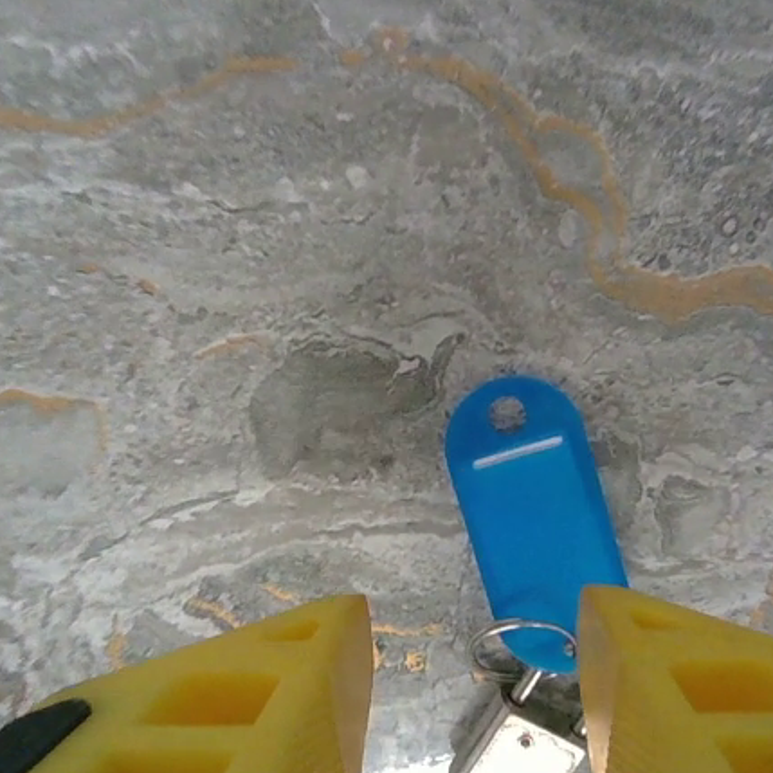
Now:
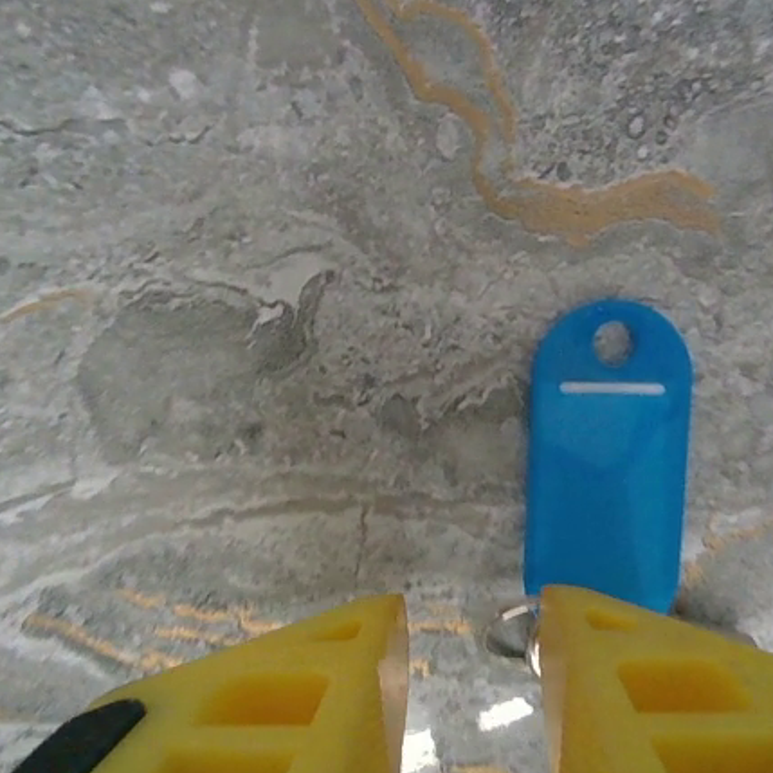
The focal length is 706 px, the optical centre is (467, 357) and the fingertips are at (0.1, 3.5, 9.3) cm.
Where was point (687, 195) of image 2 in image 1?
[771, 287]
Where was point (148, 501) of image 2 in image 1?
[295, 513]
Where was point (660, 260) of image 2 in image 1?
[743, 341]
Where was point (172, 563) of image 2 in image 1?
[308, 565]
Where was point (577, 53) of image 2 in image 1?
[682, 164]
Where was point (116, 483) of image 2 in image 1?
[270, 495]
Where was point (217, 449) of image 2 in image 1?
[354, 474]
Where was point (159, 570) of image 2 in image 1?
[297, 570]
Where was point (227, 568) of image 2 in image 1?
[353, 575]
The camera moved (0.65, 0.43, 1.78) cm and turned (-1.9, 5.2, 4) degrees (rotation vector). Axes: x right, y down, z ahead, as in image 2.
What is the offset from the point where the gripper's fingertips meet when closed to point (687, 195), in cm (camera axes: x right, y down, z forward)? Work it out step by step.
In image 1: (771, 287)
Lens distortion: small
With the camera's turn undone = (771, 287) rotated by (1.9, -5.2, -4) degrees = (693, 248)
Shift in y = 248 − 195 = 53 px
Pixels from centre = 248 − 357 = -109 px
Depth = (focal length × move down − pixels from centre × move ahead) ÷ shift = (706 × 0.43 − (-109) × 1.78) ÷ 53 = (303.58 − (-194.02)) ÷ 53 = 497.6 ÷ 53 = 9.4 cm
Right of the camera = (x − centre x) × depth ÷ focal length = (687 − 467) × 9.4 ÷ 706 = 2.9 cm
Down from the camera = (y − centre y) × depth ÷ focal length = (195 − 357) × 9.4 ÷ 706 = -2.2 cm
From the fingertips = (right, down, depth) − fingertips = (2.9, -2.2, 9.4) − (0.1, 3.5, 9.3) = (2.8, -5.7, 0.1) cm
Would closing now pinch that exact spot? no
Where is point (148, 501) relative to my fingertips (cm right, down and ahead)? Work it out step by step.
In image 1: (295, 513)
Lens distortion: small
With the camera's turn undone = (295, 513) rotated by (1.9, -5.2, -4) degrees = (238, 506)
Shift in x = 238 − 148 = 90 px
Pixels from centre = 238 − 467 = -229 px
Depth = (focal length × move right − pixels from centre × move ahead) ÷ shift = (706 × 0.65 − (-229) × 1.78) ÷ 90 = (458.9 − (-407.62)) ÷ 90 = 866.52 ÷ 90 = 9.6 cm
Right of the camera = (x − centre x) × depth ÷ focal length = (148 − 467) × 9.6 ÷ 706 = -4.3 cm
Down from the camera = (y − centre y) × depth ÷ focal length = (501 − 357) × 9.6 ÷ 706 = 2.0 cm
From the fingertips = (right, down, depth) − fingertips = (-4.3, 2.0, 9.6) − (0.1, 3.5, 9.3) = (-4.4, -1.5, 0.3) cm
Would closing now pinch that exact spot? maybe
